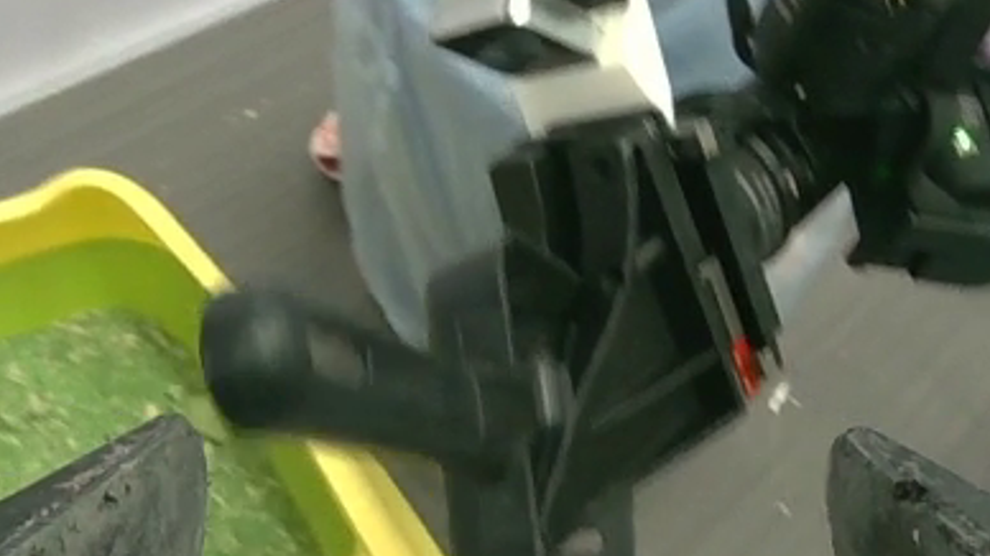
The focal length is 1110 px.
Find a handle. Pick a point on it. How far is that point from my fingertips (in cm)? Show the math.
Where the fingertips would meet: pixel (512, 433), depth ≈ 14.9 cm
Handle: pixel (310, 376), depth ≈ 15.1 cm
Ahead = object depth - fingertip depth = 15.1 - 14.9 = 0.2 cm
Right of the fingertips ≈ -2.8 cm
Down from the fingertips ≈ -0.7 cm
Distance = √(ahead² + right² + down²) = √(0.2² + (-2.8)² + (-0.7)²) = 2.9 cm
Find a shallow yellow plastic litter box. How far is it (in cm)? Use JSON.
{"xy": [75, 248], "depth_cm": 64.6}
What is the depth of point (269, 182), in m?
0.820
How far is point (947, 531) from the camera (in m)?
0.102
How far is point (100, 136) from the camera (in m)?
0.822
